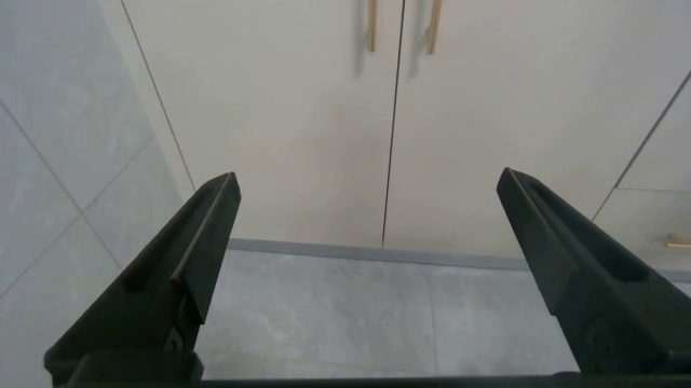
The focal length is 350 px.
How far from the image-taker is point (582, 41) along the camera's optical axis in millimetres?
460

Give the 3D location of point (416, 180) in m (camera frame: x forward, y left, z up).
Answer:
(0.649, -0.136, 0.033)

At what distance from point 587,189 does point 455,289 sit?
357 millimetres

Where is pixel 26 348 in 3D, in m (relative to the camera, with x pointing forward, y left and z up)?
(0.432, 0.395, -0.188)

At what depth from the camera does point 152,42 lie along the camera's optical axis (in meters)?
0.518

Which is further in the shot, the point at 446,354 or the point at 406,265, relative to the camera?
the point at 406,265

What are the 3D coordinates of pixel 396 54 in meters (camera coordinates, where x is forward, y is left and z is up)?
(0.498, -0.077, 0.206)

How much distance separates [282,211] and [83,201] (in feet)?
1.130

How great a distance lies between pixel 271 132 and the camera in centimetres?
60.7

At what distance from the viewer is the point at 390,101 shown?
0.548 meters

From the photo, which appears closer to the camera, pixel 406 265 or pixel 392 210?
pixel 392 210

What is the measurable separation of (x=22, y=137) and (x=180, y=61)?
0.747ft

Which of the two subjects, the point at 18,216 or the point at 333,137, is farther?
the point at 333,137

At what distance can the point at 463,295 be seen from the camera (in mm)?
811

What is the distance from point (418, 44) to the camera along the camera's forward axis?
1.595ft

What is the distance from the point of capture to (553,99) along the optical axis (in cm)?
51.8

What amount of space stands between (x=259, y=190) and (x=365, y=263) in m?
0.342

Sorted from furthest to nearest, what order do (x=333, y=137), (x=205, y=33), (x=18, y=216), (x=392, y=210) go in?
1. (x=392, y=210)
2. (x=333, y=137)
3. (x=205, y=33)
4. (x=18, y=216)

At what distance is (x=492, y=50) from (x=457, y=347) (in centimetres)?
57.4

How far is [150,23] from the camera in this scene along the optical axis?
1.637ft

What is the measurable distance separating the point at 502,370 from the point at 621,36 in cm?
61.3

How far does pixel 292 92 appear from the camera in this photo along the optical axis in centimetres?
55.2

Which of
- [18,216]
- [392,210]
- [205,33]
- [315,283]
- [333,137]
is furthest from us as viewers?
[315,283]
